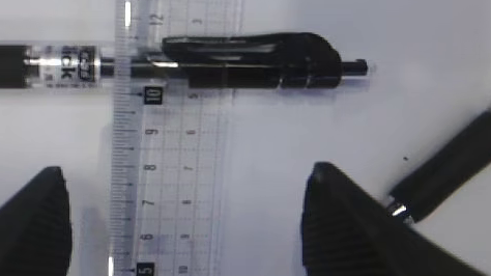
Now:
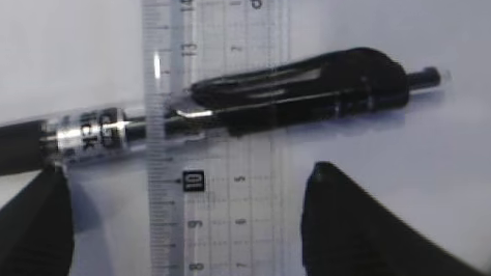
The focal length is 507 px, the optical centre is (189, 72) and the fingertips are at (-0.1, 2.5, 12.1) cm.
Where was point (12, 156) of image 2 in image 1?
out of view
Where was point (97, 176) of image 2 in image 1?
[69, 100]
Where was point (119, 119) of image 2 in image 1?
[96, 57]
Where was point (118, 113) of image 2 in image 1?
[96, 52]
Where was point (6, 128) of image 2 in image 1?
out of view
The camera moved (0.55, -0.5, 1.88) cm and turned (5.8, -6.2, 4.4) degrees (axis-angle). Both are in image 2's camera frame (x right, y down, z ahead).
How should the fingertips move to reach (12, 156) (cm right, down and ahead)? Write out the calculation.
Match in image 1: out of view, so can't triangulate
Depth: about 11.7 cm
Right of the camera = (x - centre x) * depth / focal length = (12 - 189) * 11.7 / 507 = -4.1 cm
Down from the camera = (y - centre y) * depth / focal length = (156 - 72) * 11.7 / 507 = 1.9 cm
Offset = (right, down, depth) - fingertips = (-4.1, 1.9, 11.7) - (-0.1, 2.5, 12.1) = (-4.0, -0.6, -0.4) cm
Would the fingertips close on that exact spot? maybe
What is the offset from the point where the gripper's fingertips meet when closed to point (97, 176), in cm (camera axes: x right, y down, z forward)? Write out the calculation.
Match in image 1: (69, 100)
Lens distortion: small
Corrected for the turn = (69, 100) rotated by (-5.8, 6.2, -4.4) degrees = (129, 158)
Shift in x = 129 - 97 = 32 px
Pixels from centre = 129 - 189 = -60 px
Depth = (focal length * move right - pixels from centre * move ahead) / shift = (507 * 0.55 - (-60) * 1.88) / 32 = (278.85 - (-112.8)) / 32 = 391.65 / 32 = 12.2 cm
Right of the camera = (x - centre x) * depth / focal length = (97 - 189) * 12.2 / 507 = -2.2 cm
Down from the camera = (y - centre y) * depth / focal length = (176 - 72) * 12.2 / 507 = 2.5 cm
Offset = (right, down, depth) - fingertips = (-2.2, 2.5, 12.2) - (-0.1, 2.5, 12.1) = (-2.1, 0.0, 0.1) cm
Would the fingertips close on that exact spot? maybe
